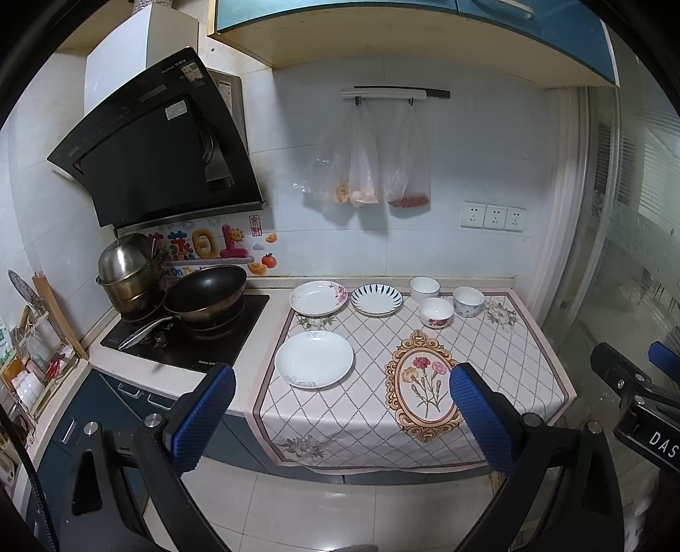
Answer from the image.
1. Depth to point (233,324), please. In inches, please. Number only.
31.2
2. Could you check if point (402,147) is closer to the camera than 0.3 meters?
No
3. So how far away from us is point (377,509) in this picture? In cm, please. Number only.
84.6
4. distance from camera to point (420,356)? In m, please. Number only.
0.673
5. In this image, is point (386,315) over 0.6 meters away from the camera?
Yes
